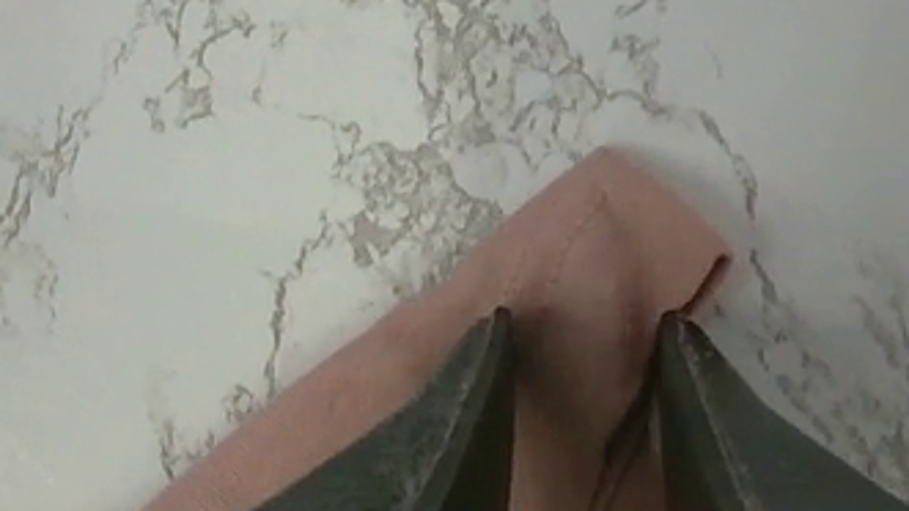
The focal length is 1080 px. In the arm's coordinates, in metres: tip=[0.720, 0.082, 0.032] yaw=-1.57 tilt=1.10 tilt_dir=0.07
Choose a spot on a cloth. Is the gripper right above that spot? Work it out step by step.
Cloth: at (600, 254)
Spot straight below the gripper: (592, 348)
Offset right in the image ~ 0.001 m
Offset up in the image ~ 0.014 m
Image right, in the arm's axes = (cos(yaw), sin(yaw)) = (cos(-1.57), sin(-1.57)) = (0.001, -1.000)
Image up, in the arm's axes = (-sin(yaw), cos(yaw)) = (1.000, 0.001)
Move = offset right * image right + offset up * image up = 0.001 * (0.001, -1.000) + 0.014 * (1.000, 0.001) = (0.014, -0.001) m
New position = tip + move = (0.720, 0.082) + (0.014, -0.001) = (0.734, 0.081) m
Length of the move = sqrt(0.014**2 + (-0.001)**2) = 0.014 m
Lined up (within 0.02 m)? 0.014 < 0.02, so yes
